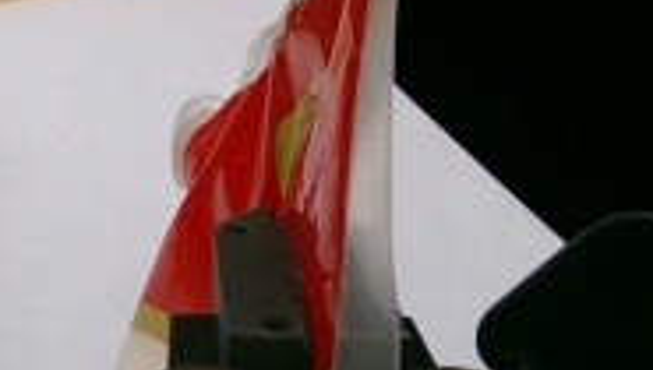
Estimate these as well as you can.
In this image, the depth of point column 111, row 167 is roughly 35 cm.
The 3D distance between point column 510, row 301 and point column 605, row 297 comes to 3 cm.
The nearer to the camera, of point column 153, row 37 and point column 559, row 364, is point column 559, row 364.
